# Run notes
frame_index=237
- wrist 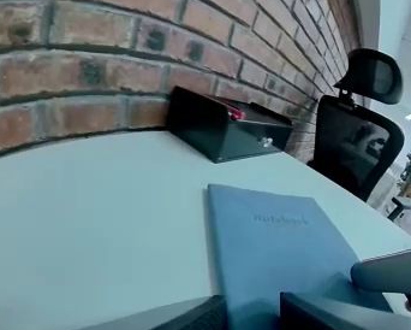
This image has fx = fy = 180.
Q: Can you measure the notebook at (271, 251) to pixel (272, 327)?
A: Roughly 54 mm.
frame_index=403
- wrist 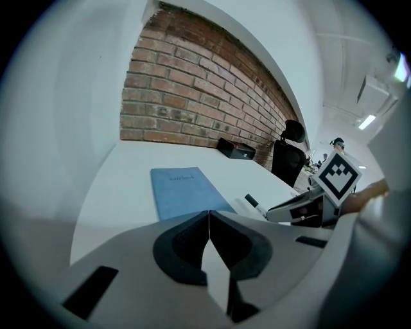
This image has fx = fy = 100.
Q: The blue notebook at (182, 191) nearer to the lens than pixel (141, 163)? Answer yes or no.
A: Yes.
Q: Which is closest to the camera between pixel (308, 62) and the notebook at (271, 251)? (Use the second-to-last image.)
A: The notebook at (271, 251).
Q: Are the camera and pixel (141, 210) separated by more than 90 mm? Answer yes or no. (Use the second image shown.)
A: Yes.
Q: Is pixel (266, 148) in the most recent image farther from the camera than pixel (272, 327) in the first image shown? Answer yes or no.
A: Yes.
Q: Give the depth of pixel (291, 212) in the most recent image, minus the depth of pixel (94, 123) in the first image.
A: -136 mm.
